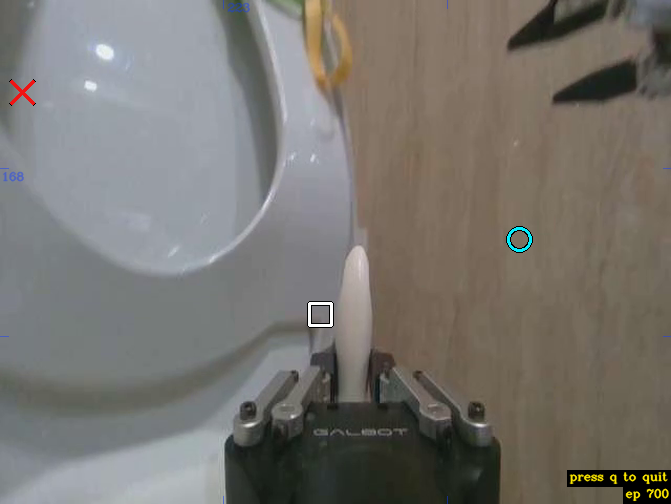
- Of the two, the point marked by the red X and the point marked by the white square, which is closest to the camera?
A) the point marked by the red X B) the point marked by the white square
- A
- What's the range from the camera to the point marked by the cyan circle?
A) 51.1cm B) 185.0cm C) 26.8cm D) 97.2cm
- A
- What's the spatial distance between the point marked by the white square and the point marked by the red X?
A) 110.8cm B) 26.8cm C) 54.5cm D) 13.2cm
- B
